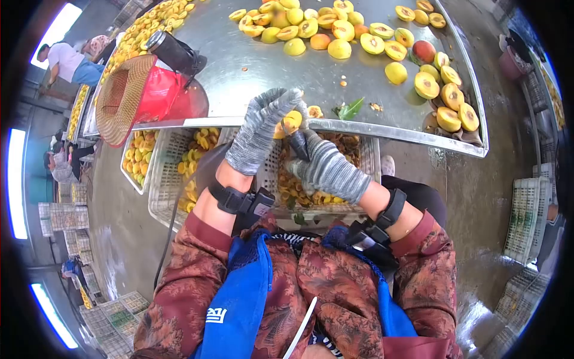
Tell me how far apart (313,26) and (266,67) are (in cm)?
16.8

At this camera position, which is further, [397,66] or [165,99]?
[165,99]

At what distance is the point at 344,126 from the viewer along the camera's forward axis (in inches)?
12.52

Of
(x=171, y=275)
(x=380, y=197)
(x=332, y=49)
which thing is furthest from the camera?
(x=332, y=49)

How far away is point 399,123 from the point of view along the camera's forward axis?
336 millimetres

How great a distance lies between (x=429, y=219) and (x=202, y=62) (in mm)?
702

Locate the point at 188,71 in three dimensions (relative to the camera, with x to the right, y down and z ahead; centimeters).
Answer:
(-34.0, -34.1, 48.2)

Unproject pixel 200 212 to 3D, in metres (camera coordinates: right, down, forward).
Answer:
(-0.127, 0.057, 0.237)

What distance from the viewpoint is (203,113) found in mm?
445

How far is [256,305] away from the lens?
14.0cm

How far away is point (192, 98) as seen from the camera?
18.25 inches

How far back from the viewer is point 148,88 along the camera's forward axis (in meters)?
0.363

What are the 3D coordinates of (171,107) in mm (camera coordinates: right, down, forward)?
(-389, -213, 484)

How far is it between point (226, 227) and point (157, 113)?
1.569 feet

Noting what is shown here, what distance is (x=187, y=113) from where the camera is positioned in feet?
1.506

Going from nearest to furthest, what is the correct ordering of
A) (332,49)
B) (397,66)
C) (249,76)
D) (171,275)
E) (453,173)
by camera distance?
(171,275) → (397,66) → (332,49) → (249,76) → (453,173)

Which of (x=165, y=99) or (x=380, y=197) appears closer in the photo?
(x=380, y=197)

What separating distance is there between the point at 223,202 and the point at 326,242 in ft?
0.716

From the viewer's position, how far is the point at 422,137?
0.280 metres

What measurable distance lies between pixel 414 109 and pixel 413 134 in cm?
9.5

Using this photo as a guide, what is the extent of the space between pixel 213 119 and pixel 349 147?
0.520m

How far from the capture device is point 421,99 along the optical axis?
1.061 ft
